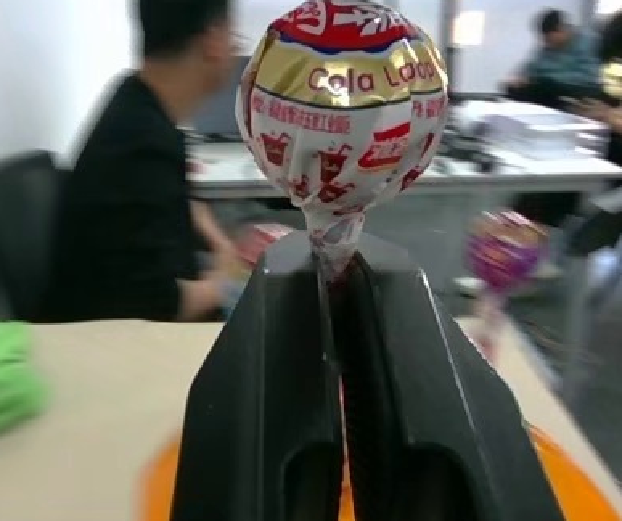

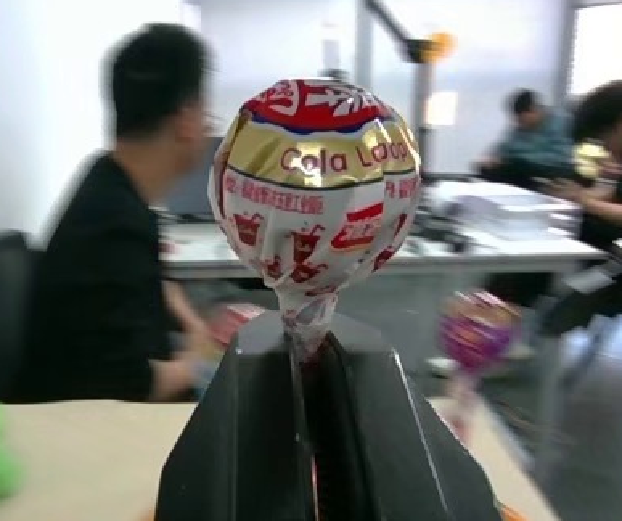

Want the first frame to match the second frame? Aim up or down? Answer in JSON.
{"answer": "up"}

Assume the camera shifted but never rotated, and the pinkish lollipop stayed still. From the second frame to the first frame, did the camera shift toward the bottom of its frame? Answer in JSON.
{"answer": "yes"}

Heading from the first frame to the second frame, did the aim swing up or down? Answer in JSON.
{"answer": "up"}

